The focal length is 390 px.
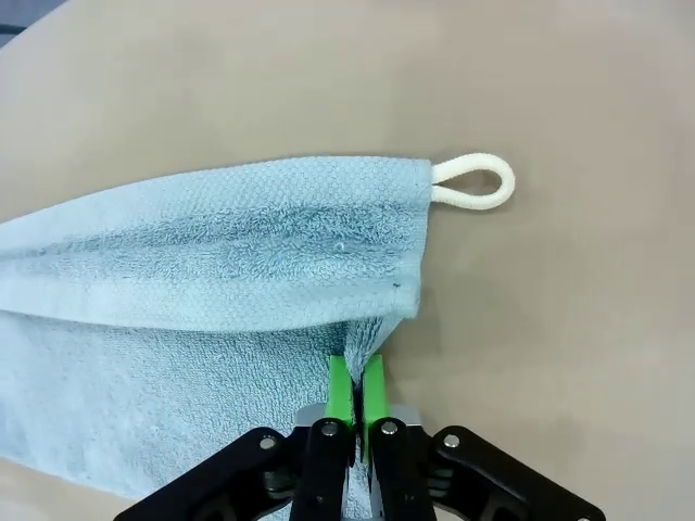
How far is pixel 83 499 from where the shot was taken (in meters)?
0.221

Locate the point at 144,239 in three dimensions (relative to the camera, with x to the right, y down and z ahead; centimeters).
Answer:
(-8.3, -1.2, 14.6)

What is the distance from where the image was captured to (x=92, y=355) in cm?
16.1

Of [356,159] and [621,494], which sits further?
[621,494]

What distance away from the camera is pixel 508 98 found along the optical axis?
0.130m

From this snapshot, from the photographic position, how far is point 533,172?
0.441 ft

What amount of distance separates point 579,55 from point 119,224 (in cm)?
20.2

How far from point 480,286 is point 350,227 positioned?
0.055 m

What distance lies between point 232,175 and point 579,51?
0.482 feet

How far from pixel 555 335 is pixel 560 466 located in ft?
0.238

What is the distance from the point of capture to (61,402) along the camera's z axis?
17.1 centimetres

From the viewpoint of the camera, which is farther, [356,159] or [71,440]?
[71,440]

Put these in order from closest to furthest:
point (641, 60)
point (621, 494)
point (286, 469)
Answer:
point (286, 469) → point (641, 60) → point (621, 494)

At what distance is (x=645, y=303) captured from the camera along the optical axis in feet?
0.446

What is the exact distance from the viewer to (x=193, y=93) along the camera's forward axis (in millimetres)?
147

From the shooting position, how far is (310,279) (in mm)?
137

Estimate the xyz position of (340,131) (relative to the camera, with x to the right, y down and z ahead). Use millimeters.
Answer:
(-3, -51, 142)

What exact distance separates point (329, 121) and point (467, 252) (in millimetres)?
72

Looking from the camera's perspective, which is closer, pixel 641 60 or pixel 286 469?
pixel 286 469

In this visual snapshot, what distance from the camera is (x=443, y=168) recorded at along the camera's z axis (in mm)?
135

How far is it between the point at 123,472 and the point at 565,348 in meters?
0.225

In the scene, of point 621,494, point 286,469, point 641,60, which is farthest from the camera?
point 621,494

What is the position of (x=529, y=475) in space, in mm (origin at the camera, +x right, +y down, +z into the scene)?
(43, 49, 78)
